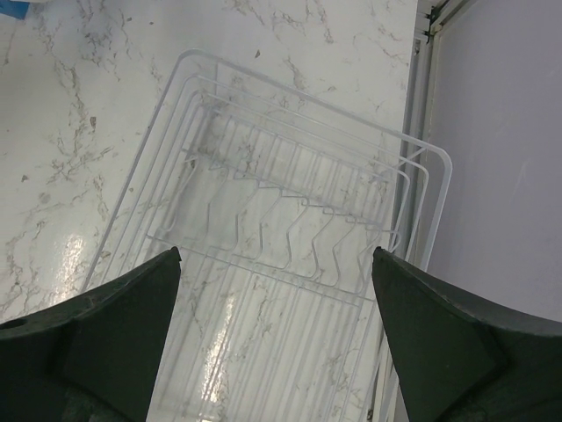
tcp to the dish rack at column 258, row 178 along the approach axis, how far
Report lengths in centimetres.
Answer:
24.2 cm
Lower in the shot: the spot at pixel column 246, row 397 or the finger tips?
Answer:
The spot at pixel column 246, row 397
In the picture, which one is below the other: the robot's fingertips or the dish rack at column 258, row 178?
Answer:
The robot's fingertips
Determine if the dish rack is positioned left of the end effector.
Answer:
Yes
